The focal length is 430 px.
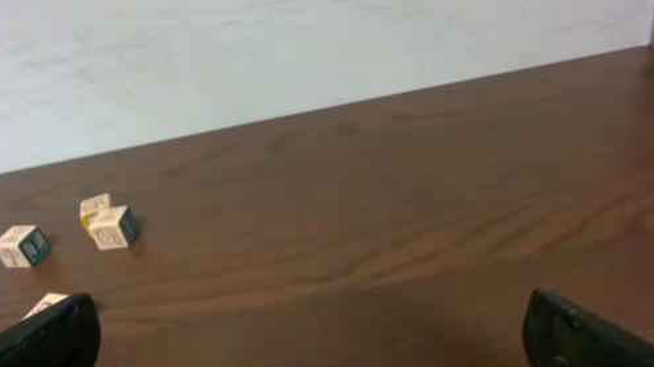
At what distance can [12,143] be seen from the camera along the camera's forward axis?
1.836ft

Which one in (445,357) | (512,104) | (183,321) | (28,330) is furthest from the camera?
(512,104)

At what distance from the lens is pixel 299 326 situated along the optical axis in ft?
0.995

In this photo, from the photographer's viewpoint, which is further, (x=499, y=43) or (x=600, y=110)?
(x=499, y=43)

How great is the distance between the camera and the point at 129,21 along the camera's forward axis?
502 mm

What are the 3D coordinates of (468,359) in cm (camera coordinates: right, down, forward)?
(8.5, 10.6, 26.6)

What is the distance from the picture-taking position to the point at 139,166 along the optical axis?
542 millimetres

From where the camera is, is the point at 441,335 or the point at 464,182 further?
the point at 464,182

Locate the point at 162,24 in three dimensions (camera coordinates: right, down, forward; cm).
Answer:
(-20.1, -19.4, 50.8)

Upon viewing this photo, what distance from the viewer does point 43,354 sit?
2.90 inches

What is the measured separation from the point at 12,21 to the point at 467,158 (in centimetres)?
54.8

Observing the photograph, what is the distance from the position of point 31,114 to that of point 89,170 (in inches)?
4.22

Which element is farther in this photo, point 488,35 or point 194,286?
point 488,35

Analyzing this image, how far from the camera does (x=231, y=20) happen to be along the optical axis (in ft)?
1.699

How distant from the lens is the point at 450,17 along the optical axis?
56.2cm

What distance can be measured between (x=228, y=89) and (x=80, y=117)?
0.203m

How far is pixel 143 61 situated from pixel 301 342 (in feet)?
1.355

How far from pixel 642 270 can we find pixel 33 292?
48.0cm

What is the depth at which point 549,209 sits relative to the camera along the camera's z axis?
1.211 feet

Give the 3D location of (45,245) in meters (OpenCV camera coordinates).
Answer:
(-0.281, 0.062, 0.414)

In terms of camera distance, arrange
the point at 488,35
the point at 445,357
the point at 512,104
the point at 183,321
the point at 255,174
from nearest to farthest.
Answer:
the point at 445,357, the point at 183,321, the point at 255,174, the point at 512,104, the point at 488,35

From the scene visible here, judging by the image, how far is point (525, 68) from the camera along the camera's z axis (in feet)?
2.052

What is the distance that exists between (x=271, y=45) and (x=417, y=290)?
36.5 cm
